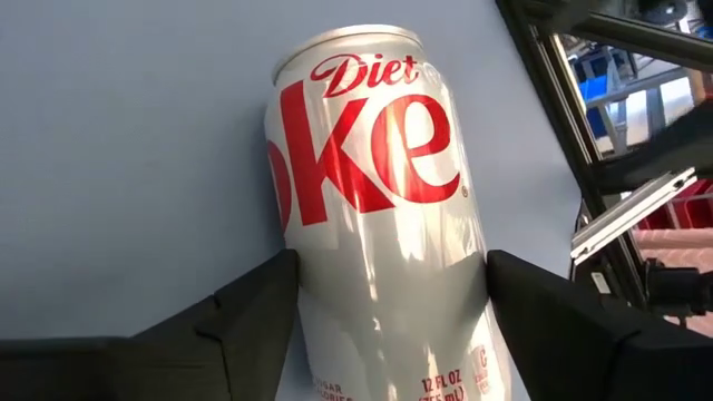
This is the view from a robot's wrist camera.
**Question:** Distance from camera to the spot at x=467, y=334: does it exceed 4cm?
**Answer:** Yes.

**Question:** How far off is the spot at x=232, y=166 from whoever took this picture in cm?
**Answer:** 13.5

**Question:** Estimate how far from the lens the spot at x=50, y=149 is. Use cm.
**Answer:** 9.9

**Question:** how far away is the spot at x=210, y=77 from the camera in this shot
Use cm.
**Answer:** 13.4

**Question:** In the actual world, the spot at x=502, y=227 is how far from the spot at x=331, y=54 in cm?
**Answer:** 21.9

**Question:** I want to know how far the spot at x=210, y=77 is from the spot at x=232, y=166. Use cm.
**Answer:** 3.4

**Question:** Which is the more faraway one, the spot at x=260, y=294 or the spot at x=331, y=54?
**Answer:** spot at x=331, y=54

